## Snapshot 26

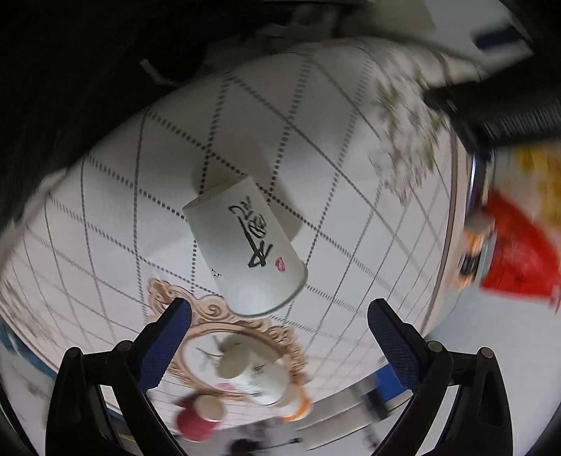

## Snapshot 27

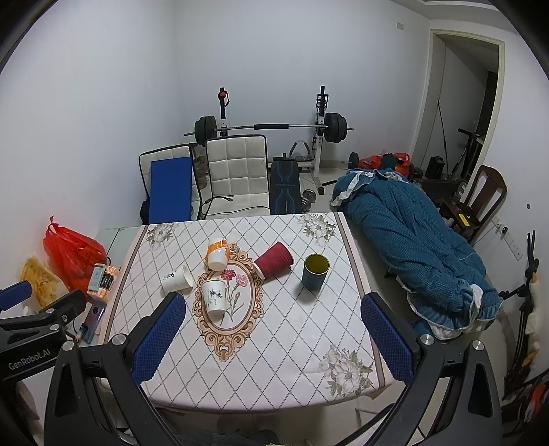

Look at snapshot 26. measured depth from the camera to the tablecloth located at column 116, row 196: 6 in
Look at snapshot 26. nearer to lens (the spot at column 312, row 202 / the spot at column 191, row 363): The spot at column 312, row 202
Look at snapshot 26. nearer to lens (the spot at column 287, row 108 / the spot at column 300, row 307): The spot at column 287, row 108
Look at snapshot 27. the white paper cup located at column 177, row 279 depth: 24 in
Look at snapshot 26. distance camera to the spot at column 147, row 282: 8 in
